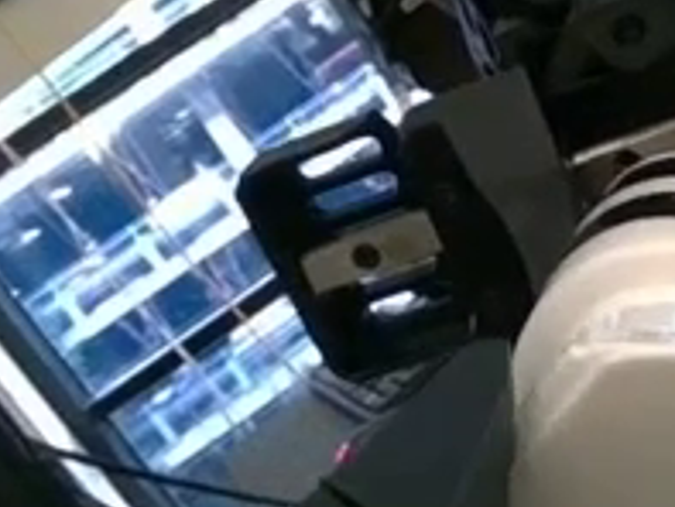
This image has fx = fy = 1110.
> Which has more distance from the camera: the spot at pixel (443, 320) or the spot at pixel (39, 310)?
the spot at pixel (39, 310)
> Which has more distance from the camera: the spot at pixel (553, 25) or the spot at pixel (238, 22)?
the spot at pixel (238, 22)
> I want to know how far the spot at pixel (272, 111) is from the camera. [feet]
12.6 feet
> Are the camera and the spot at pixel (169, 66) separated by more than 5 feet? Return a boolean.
true
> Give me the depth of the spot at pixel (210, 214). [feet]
12.8 feet
